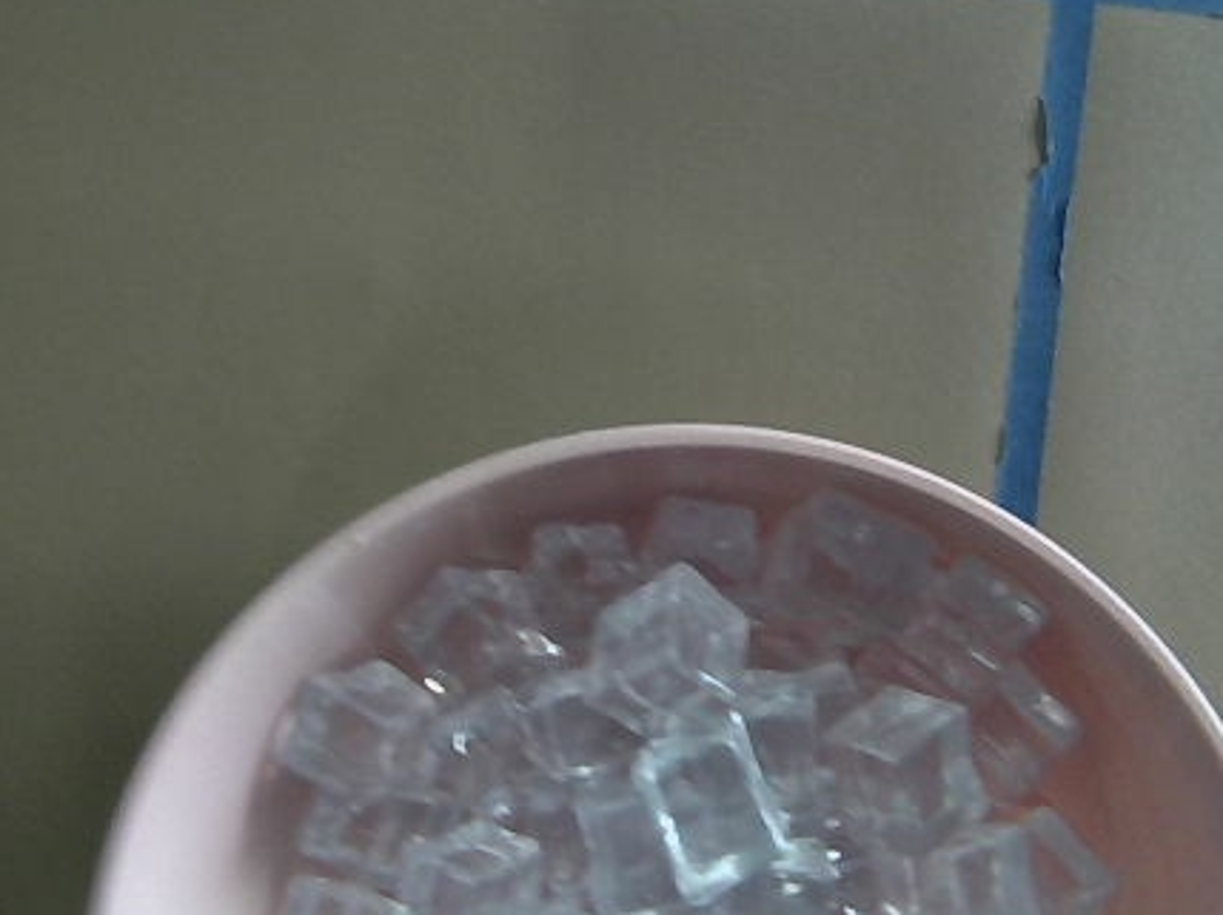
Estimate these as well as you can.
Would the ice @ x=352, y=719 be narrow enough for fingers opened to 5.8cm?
yes
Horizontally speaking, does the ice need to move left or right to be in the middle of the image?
right
